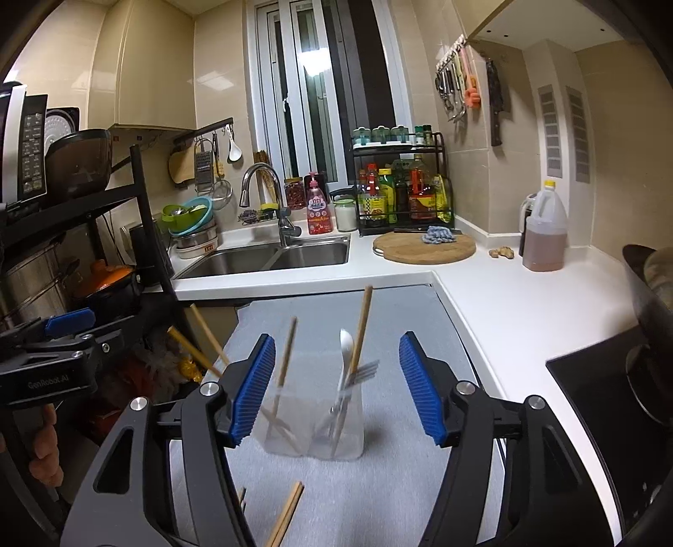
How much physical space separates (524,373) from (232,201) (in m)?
1.32

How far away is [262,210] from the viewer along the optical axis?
39.29 inches

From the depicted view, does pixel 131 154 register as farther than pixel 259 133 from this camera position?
No

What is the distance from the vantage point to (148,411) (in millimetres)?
60

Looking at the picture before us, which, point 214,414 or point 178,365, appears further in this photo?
point 178,365

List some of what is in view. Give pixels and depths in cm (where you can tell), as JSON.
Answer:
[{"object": "white spoon", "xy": [346, 349], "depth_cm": 23.4}, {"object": "clear holder", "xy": [313, 425]}]

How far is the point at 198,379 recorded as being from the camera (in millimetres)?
830

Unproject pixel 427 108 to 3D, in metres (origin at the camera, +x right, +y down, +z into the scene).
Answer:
(0.422, -0.769, 0.952)

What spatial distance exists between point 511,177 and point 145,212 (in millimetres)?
1122

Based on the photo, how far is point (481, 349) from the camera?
1.163 feet

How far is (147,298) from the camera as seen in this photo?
0.71 meters

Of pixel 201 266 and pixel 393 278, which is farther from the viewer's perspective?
pixel 201 266

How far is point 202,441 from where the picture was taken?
5.6 centimetres

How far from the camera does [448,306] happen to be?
0.52 metres

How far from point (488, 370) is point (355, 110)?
1222mm

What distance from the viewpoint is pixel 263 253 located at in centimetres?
115.0

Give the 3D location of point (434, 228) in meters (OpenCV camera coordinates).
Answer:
(0.345, -0.165, 0.854)

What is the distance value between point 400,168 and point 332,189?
37.0cm
